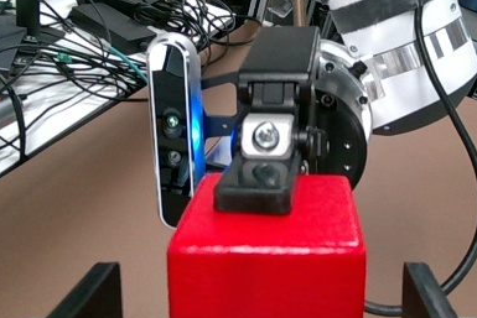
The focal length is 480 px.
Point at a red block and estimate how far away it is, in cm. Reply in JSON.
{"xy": [266, 290], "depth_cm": 14.2}
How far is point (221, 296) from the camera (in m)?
0.143
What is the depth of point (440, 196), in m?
0.848
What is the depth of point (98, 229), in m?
0.584
